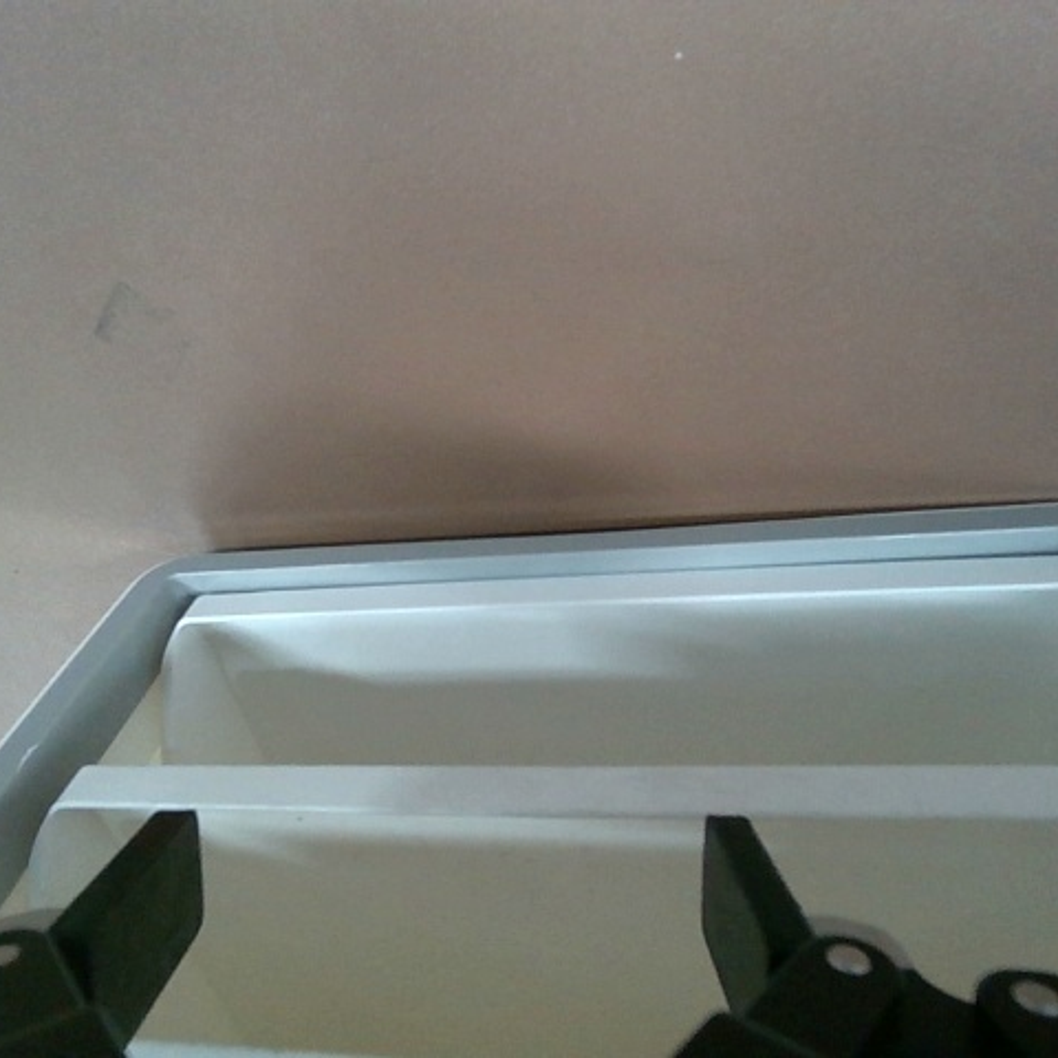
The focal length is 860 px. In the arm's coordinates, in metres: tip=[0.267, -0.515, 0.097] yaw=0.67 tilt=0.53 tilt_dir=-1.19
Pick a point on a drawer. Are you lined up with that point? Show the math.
Drawer: at (631, 781)
Where the gripper would land: (469, 789)
Error right in the image ≈ 0.034 m
Error up in the image ≈ 0.004 m
Image right, in the arm's axes = (cos(yaw), sin(yaw)) = (cos(0.67), sin(0.67)) = (0.784, 0.621)
Image up, in the arm's axes = (-sin(yaw), cos(yaw)) = (-0.621, 0.784)
Move = error right · image right + error up · image up = 0.034 · (0.784, 0.621) + 0.004 · (-0.621, 0.784) = (0.024, 0.024) m
Goal = tip + move = (0.267, -0.515) + (0.024, 0.024) = (0.291, -0.491) m
Distance to move = √(0.024² + 0.024²) = 0.034 m
Lined up (within 0.02 m)? 0.034 ≥ 0.02, so no
